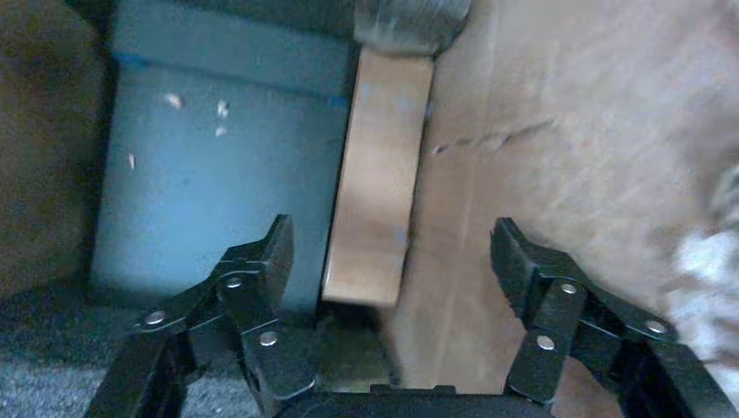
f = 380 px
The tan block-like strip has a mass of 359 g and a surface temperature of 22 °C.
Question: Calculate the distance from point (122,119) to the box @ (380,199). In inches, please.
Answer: My estimate is 7.8 in.

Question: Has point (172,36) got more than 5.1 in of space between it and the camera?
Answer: yes

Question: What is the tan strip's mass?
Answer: The tan strip has a mass of 359 g.

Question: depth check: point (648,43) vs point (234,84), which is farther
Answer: That's point (234,84).

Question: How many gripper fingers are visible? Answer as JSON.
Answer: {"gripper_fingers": 2}

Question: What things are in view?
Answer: In view are two black gripper fingers, a blue-grey panel with small pale flecks, a tan block-like strip, a brown surface with a dark mark, and something whitish at the right edge.

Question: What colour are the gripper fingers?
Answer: Black

